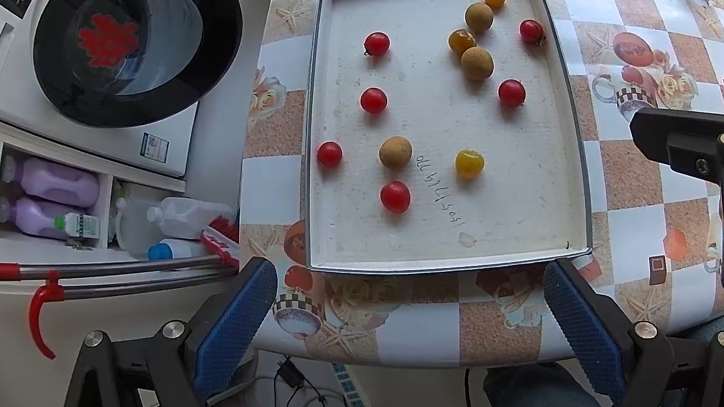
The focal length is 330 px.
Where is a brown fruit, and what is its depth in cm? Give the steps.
Pixel: (476, 60)
Opposite edges: (470, 48), (485, 79)
Size in the image = √((485 − 470)² + (79 − 48)²) = 34 px
Real size ≈ 2.8 cm
Depth = focal length × real size ÷ size in the image = 330 × 2.8 ÷ 34 = 27.2 cm
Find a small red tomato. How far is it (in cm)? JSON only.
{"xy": [393, 195], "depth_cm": 24.3}
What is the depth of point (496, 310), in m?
0.232
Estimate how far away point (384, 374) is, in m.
0.730
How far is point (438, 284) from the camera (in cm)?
24.2
